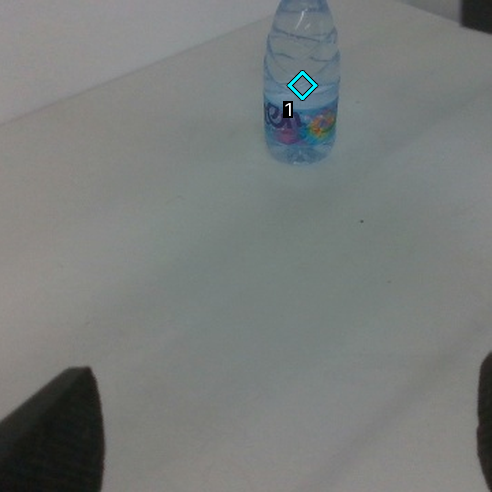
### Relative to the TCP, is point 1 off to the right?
Yes

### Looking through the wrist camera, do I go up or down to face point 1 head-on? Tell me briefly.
Shift up, then it points at point 1.

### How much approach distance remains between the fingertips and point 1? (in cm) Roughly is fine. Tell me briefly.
Still 42 cm.

